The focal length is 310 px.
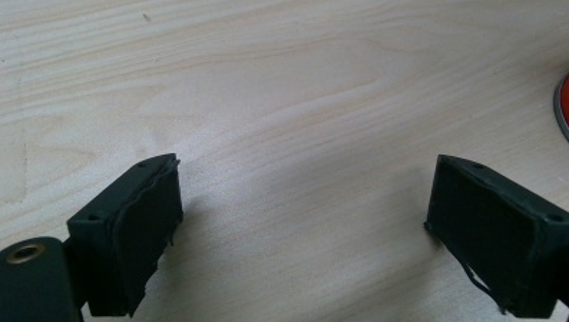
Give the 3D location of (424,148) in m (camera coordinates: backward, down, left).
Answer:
(-0.115, -0.005, -0.052)

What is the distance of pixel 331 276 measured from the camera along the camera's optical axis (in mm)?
94

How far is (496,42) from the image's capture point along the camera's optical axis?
0.142 m

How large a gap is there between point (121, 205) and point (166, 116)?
0.064 m

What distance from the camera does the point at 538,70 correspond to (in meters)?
0.134

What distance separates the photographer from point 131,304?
0.208 feet

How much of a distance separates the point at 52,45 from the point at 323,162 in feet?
0.434

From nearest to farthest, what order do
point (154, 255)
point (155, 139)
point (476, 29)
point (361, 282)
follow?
point (154, 255) < point (361, 282) < point (155, 139) < point (476, 29)

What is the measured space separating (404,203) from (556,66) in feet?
0.328

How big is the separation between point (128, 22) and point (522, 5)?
192mm

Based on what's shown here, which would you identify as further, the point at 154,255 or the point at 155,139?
the point at 155,139

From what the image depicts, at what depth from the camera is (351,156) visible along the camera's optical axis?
0.113 metres

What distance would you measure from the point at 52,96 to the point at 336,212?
12.1cm

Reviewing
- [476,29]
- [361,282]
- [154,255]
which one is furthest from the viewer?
[476,29]

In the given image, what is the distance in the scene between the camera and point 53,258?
0.179 ft

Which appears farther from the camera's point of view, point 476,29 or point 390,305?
point 476,29

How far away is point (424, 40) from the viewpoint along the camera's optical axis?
0.142 m

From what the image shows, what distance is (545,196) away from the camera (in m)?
0.107

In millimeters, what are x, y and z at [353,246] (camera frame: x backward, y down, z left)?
(-99, 27, -22)

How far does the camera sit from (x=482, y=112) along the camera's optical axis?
123mm

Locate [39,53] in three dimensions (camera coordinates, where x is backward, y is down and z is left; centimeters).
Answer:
(-13.4, -4.8, 10.9)

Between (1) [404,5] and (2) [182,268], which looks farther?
(1) [404,5]
